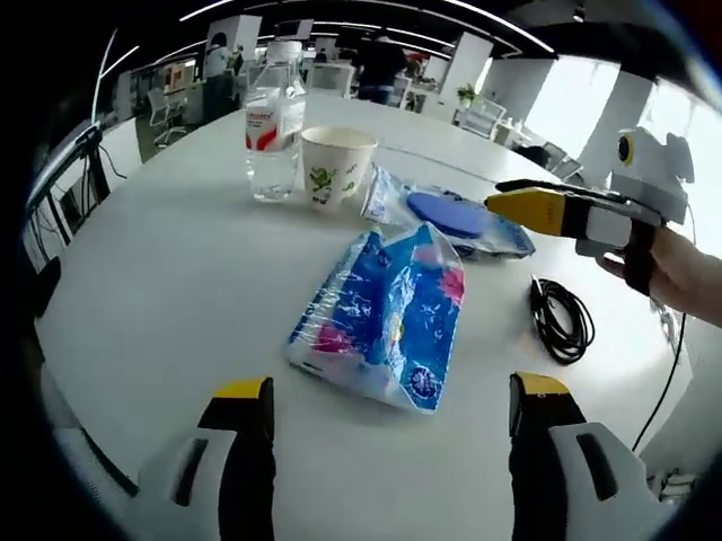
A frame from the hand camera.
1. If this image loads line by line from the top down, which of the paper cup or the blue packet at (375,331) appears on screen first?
the paper cup
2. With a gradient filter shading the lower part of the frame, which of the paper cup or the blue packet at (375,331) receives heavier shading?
the blue packet
